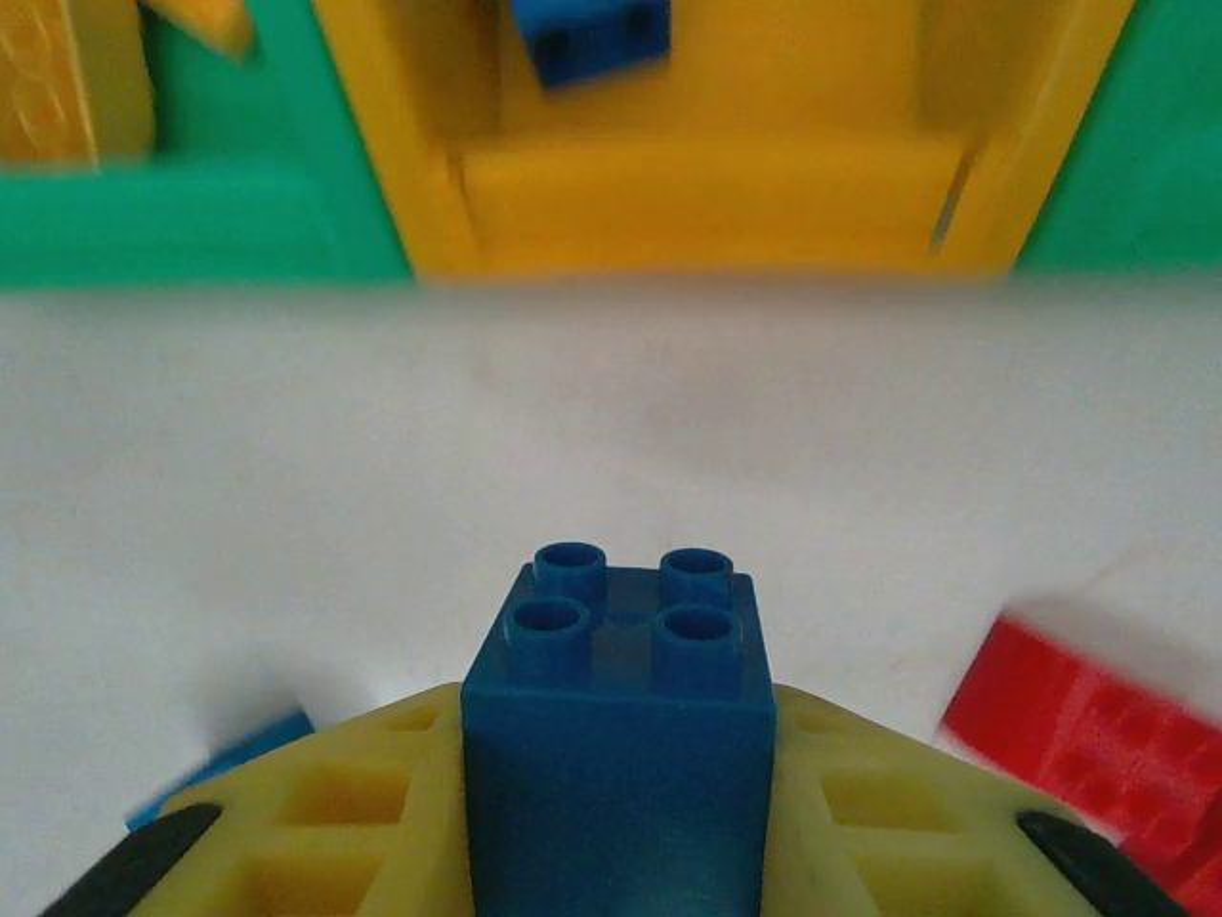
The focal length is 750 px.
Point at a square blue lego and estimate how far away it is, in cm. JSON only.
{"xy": [621, 705], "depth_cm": 7.3}
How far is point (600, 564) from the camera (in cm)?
9.4
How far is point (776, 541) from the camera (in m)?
0.183
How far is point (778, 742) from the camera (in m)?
0.076
